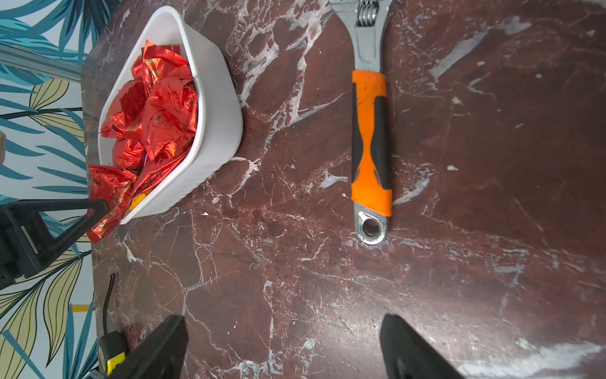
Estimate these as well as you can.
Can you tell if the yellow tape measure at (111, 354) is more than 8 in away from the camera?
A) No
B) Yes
B
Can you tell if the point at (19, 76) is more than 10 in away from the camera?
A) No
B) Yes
B
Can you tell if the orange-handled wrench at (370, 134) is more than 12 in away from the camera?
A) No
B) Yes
A
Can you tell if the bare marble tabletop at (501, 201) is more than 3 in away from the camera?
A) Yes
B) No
A
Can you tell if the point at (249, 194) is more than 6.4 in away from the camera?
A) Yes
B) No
A
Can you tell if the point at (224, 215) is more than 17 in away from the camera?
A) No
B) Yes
A
